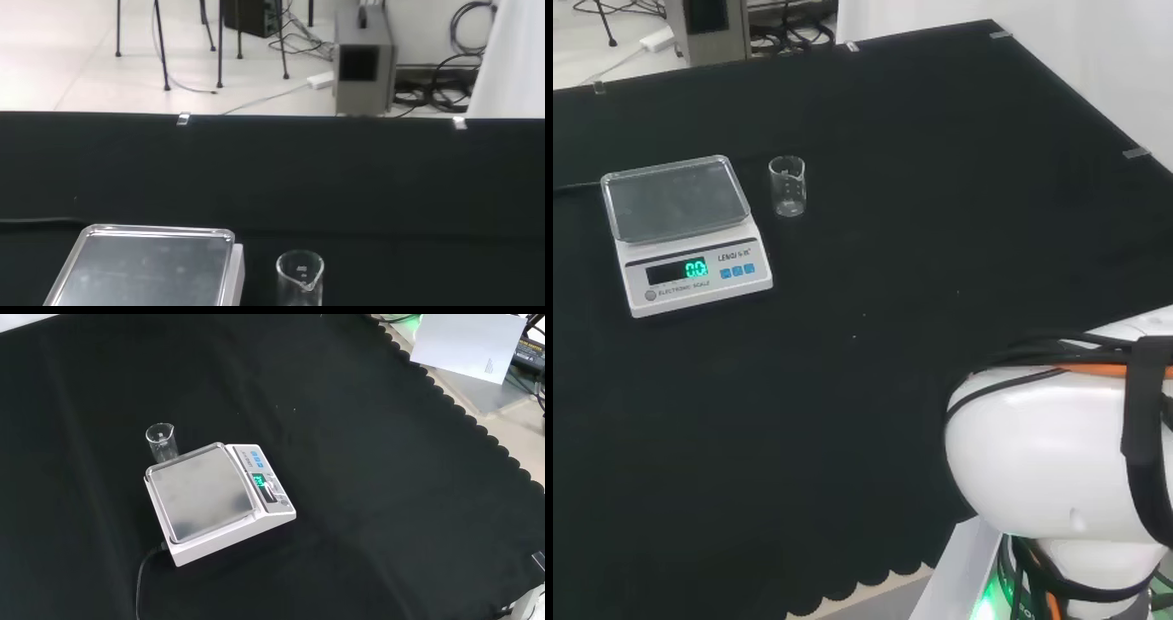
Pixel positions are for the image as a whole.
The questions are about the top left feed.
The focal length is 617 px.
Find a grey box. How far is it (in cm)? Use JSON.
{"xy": [363, 60], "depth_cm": 232.8}
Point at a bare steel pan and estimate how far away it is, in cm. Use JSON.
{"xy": [140, 276], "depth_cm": 67.7}
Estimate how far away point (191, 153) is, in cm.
102.1
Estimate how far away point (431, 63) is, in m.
2.727
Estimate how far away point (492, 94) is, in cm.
183.6
